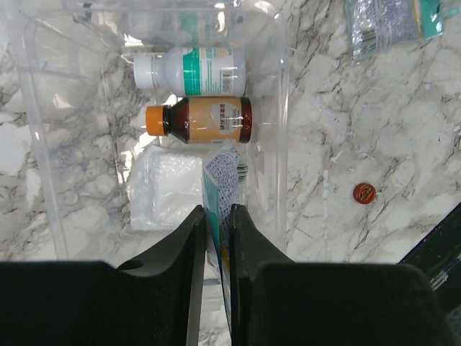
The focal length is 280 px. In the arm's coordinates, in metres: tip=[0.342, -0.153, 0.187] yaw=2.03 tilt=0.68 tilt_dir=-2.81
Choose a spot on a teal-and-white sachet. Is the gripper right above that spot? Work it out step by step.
Teal-and-white sachet: at (225, 173)
Going straight down, the gripper lands at: (219, 211)
Offset right in the picture ≈ 0.002 m
Offset up in the picture ≈ 0.024 m
Picture right, in the arm's axes = (cos(yaw), sin(yaw)) = (cos(2.03), sin(2.03)) = (-0.443, 0.896)
Picture up, in the arm's axes = (-sin(yaw), cos(yaw)) = (-0.896, -0.443)
Move = offset right × picture right + offset up × picture up = 0.002 × (-0.443, 0.896) + 0.024 × (-0.896, -0.443) = (-0.022, -0.009) m
Target = tip + move = (0.342, -0.153) + (-0.022, -0.009) = (0.320, -0.162) m
Length of the move = √((-0.022)² + (-0.009)²) = 0.024 m
Lined up (within 0.02 m)? 0.024 ≥ 0.02, so no
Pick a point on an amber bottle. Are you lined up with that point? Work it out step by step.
Amber bottle: at (207, 120)
Going straight down, the gripper lands at: (219, 211)
Offset right in the picture ≈ -0.002 m
Offset up in the picture ≈ 0.047 m
Picture right, in the arm's axes = (cos(yaw), sin(yaw)) = (cos(2.03), sin(2.03)) = (-0.443, 0.896)
Picture up, in the arm's axes = (-sin(yaw), cos(yaw)) = (-0.896, -0.443)
Move = offset right × picture right + offset up × picture up = -0.002 × (-0.443, 0.896) + 0.047 × (-0.896, -0.443) = (-0.041, -0.023) m
Target = tip + move = (0.342, -0.153) + (-0.041, -0.023) = (0.301, -0.176) m
Length of the move = √((-0.041)² + (-0.023)²) = 0.047 m
Lined up (within 0.02 m)? 0.047 ≥ 0.02, so no
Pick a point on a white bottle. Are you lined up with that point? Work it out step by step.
White bottle: at (194, 71)
Going straight down, the gripper lands at: (219, 211)
Offset right in the picture ≈ -0.013 m
Offset up in the picture ≈ 0.089 m
Picture right, in the arm's axes = (cos(yaw), sin(yaw)) = (cos(2.03), sin(2.03)) = (-0.443, 0.896)
Picture up, in the arm's axes = (-sin(yaw), cos(yaw)) = (-0.896, -0.443)
Move = offset right × picture right + offset up × picture up = -0.013 × (-0.443, 0.896) + 0.089 × (-0.896, -0.443) = (-0.074, -0.051) m
Target = tip + move = (0.342, -0.153) + (-0.074, -0.051) = (0.268, -0.204) m
Length of the move = √((-0.074)² + (-0.051)²) = 0.090 m
Lined up (within 0.02 m)? 0.090 ≥ 0.02, so no
